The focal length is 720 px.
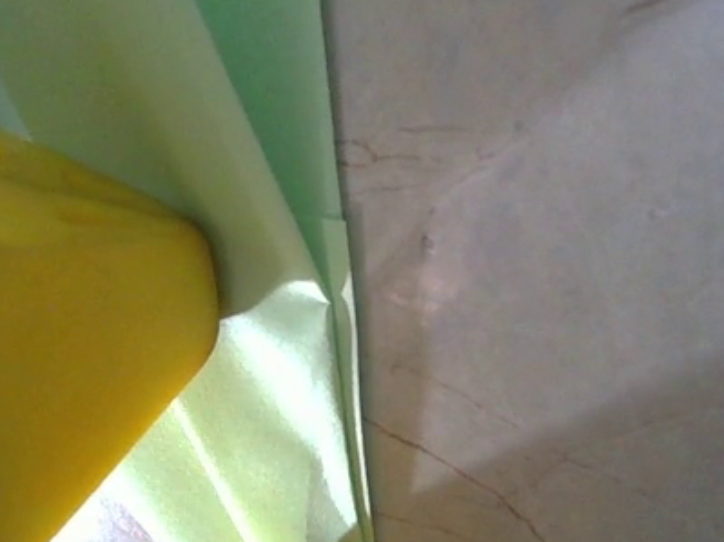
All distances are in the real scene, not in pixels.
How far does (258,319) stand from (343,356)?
1.0 cm

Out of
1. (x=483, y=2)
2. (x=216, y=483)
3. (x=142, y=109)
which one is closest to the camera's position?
(x=483, y=2)

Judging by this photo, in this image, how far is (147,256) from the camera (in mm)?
67

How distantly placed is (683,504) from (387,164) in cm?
3.8

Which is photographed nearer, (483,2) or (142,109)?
(483,2)

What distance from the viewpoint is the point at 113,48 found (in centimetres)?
7.3

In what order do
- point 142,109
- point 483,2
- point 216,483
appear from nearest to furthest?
point 483,2 < point 142,109 < point 216,483

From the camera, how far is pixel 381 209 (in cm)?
6.5

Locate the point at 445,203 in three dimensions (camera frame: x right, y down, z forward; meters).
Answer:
(0.007, -0.006, 0.061)

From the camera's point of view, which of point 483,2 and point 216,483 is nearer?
point 483,2

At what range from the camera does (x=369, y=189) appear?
0.212ft

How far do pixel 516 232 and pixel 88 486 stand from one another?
4.5 cm

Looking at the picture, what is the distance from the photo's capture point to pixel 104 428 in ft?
0.21

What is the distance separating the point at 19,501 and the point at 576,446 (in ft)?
0.16

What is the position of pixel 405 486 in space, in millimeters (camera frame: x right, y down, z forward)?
(5, 24, 77)

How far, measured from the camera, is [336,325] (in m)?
0.07

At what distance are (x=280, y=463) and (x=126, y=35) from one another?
0.167ft

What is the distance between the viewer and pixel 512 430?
67 millimetres

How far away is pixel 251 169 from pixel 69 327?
0.91 inches

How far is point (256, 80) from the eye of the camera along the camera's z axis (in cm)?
6.6

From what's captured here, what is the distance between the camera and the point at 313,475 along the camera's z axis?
0.08 metres

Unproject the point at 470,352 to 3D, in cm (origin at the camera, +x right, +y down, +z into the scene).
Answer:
(1.0, 0.8, 6.6)

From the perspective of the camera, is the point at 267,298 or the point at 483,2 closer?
the point at 483,2
